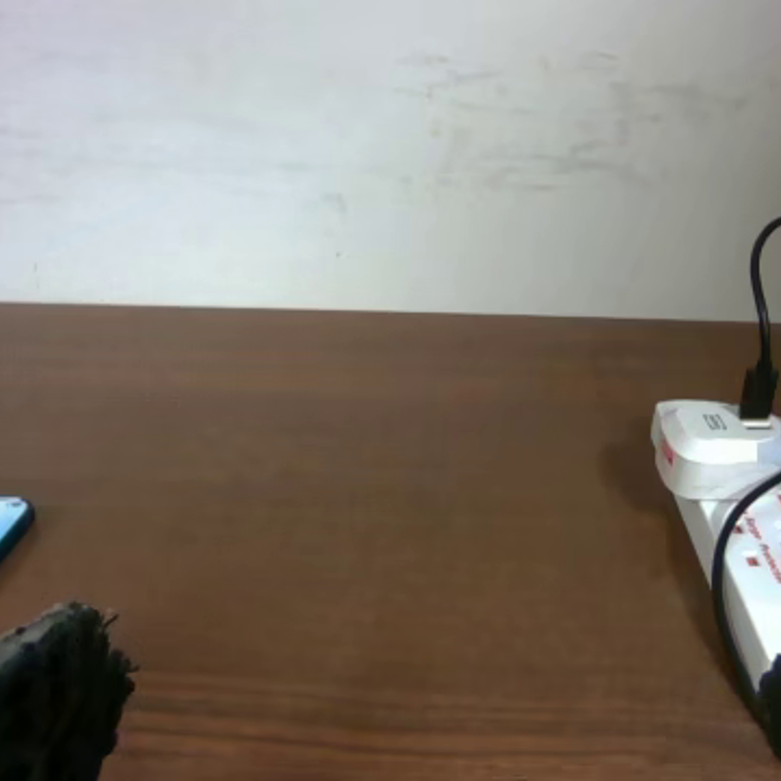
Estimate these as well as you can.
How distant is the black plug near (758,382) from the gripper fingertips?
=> 311 millimetres from the fingertips.
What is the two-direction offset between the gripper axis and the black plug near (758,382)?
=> It's 155 millimetres to the right and 76 millimetres down.
